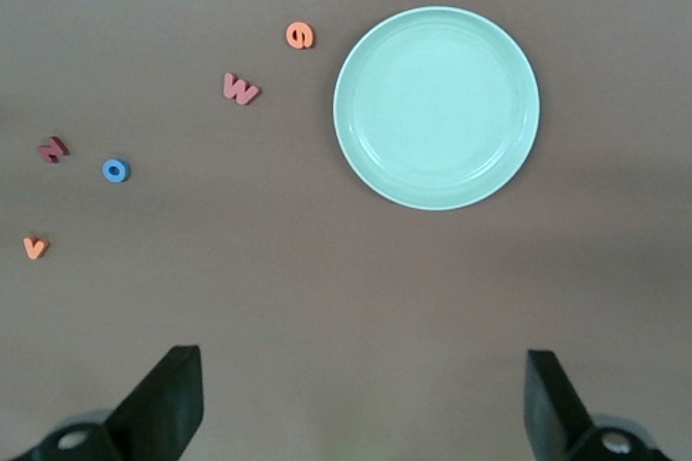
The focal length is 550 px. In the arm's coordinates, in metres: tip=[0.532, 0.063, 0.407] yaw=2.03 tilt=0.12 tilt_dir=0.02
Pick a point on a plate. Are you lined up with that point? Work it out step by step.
Plate: pixel (437, 106)
Spot straight below the gripper: (411, 130)
Offset right in the image ≈ 0.026 m
Offset up in the image ≈ 0.025 m
Image right, in the arm's axes = (cos(yaw), sin(yaw)) = (cos(2.03), sin(2.03)) = (-0.443, 0.896)
Image up, in the arm's axes = (-sin(yaw), cos(yaw)) = (-0.896, -0.443)
Move = offset right × image right + offset up × image up = 0.026 × (-0.443, 0.896) + 0.025 × (-0.896, -0.443) = (-0.034, 0.012) m
Target = tip + move = (0.532, 0.063) + (-0.034, 0.012) = (0.498, 0.075) m
Distance to move = √((-0.034)² + 0.012²) = 0.036 m
Lined up (within 0.02 m)? 0.036 ≥ 0.02, so no
